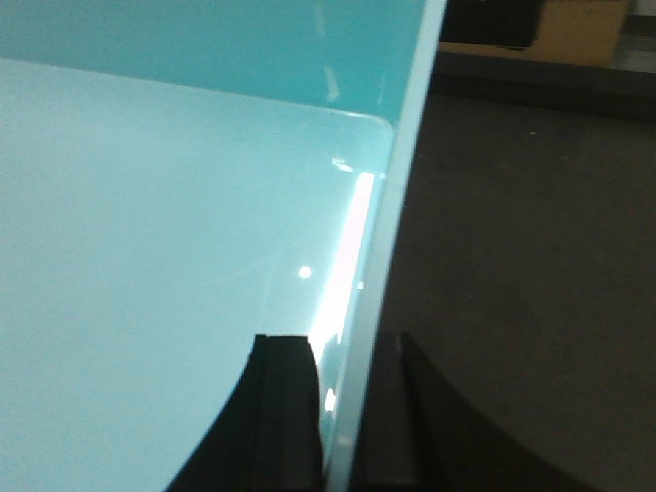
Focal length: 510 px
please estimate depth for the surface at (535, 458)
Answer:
7.1 cm
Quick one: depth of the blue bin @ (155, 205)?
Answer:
20.8 cm
